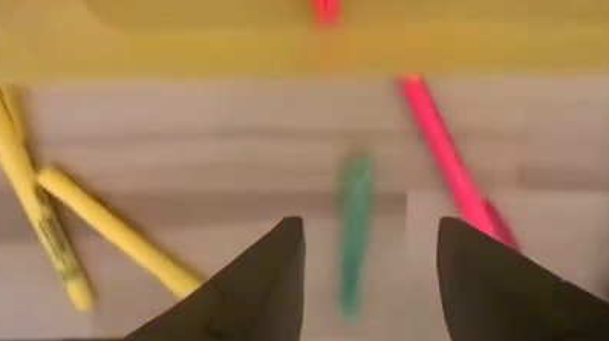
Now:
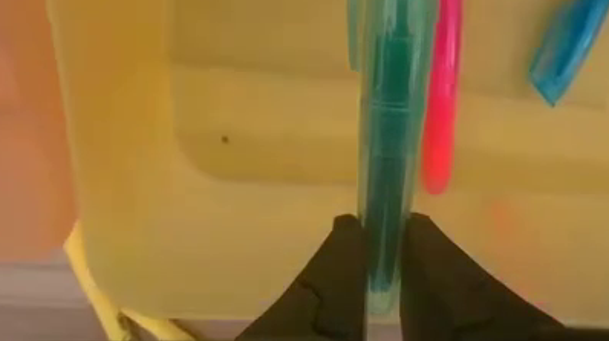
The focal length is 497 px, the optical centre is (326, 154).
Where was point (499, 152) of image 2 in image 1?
out of view
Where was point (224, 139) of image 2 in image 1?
out of view
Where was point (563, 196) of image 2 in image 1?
[467, 26]
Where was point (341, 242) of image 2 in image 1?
on the gripper
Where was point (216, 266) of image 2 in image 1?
[132, 131]
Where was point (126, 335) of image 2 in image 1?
[50, 212]
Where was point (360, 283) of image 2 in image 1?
on the gripper
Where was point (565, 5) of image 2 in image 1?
out of view
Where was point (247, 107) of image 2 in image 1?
out of view
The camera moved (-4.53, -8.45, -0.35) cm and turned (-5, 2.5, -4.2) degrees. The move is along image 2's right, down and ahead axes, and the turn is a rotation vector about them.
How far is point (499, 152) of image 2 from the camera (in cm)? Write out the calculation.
Match in image 1: out of view, so can't triangulate
Depth ~ 19.7 cm
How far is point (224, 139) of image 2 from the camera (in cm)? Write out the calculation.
Match in image 1: out of view, so can't triangulate
Depth ~ 19.0 cm
